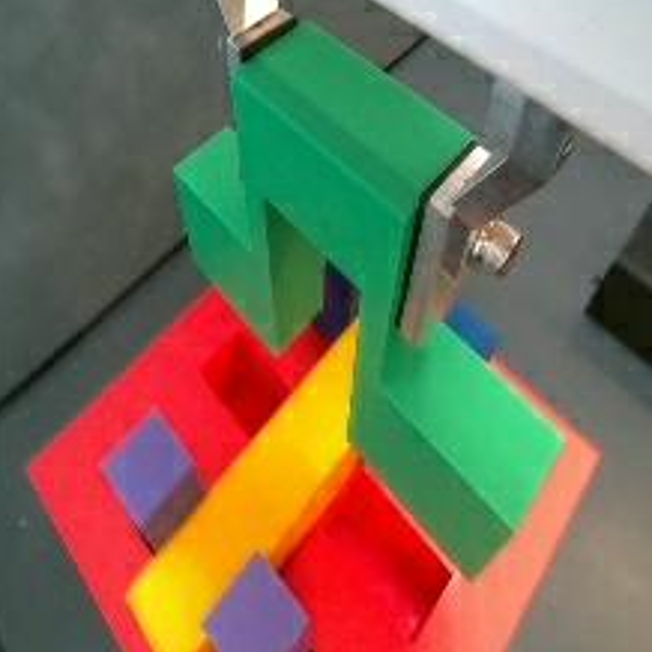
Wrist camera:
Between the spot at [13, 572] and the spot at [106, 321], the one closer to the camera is the spot at [13, 572].
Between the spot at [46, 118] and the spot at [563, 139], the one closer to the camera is the spot at [563, 139].
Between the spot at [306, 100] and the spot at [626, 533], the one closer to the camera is the spot at [306, 100].
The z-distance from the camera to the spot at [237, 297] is 218 mm.
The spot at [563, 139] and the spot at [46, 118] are 362 mm apart.
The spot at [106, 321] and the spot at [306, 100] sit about 291 mm from each other.
